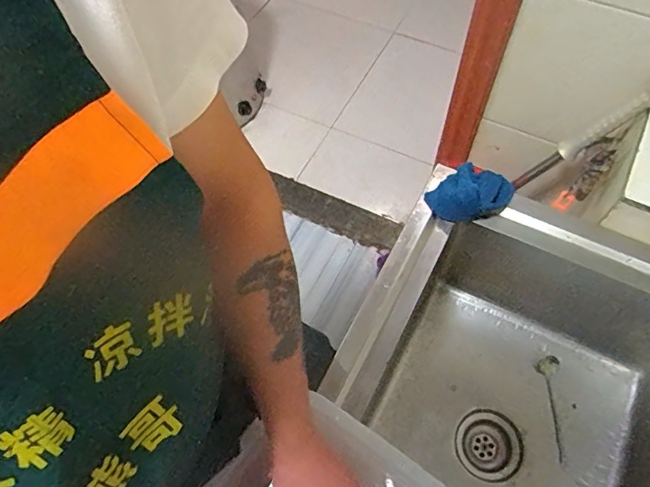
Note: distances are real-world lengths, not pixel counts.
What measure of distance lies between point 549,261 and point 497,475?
370mm

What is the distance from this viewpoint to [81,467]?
273mm

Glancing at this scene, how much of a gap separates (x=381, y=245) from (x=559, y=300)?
807mm

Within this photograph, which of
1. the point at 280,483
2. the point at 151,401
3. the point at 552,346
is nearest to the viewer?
the point at 151,401

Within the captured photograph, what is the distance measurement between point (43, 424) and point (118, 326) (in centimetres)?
5.7

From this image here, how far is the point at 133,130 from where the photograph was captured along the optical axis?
23.2 cm

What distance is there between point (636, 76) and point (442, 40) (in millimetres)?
1226

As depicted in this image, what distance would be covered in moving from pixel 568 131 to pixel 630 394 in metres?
0.51

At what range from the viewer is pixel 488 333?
898 millimetres

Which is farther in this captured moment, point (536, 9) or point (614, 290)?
point (536, 9)

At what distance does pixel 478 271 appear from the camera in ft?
2.81

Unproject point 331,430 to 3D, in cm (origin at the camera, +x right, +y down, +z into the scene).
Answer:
(0.7, 20.6, 52.3)

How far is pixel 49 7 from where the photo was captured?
0.613 ft

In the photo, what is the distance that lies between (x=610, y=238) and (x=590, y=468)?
0.39 meters

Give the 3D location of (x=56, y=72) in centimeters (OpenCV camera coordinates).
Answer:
(-10.9, -7.0, 19.8)

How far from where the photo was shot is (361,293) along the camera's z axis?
1561mm

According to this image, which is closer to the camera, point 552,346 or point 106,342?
point 106,342

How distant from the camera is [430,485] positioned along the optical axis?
1.631 feet

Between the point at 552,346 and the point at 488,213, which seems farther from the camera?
the point at 552,346

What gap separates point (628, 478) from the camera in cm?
76.5

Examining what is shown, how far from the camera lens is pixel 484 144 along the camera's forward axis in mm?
1057

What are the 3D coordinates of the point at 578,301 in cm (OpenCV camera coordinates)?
(41.9, 9.6, 77.2)

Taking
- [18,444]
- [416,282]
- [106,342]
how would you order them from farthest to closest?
[416,282]
[106,342]
[18,444]
